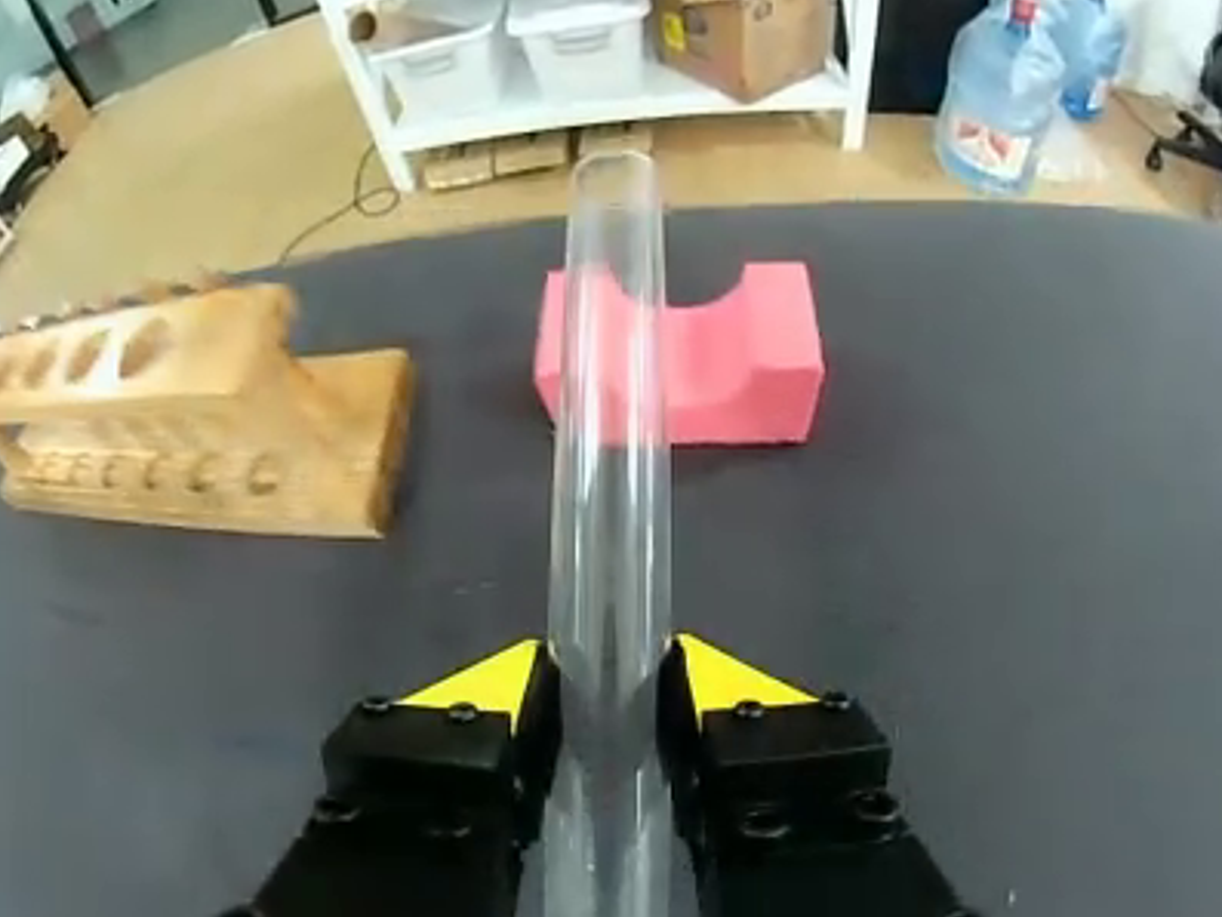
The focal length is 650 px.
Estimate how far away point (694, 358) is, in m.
0.198
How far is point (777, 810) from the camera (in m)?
0.067
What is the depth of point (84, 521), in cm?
21.5
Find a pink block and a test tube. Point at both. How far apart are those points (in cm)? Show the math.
Pink block: pixel (743, 355), depth ≈ 18.4 cm
Test tube: pixel (604, 838), depth ≈ 9.3 cm
Offset across the image ≈ 9.5 cm
Depth offset = 18.4 − 9.3 = 9.1 cm
Distance = √(offset across the image² + depth offset²) = √(9.5² + 9.1²) = 13.2 cm
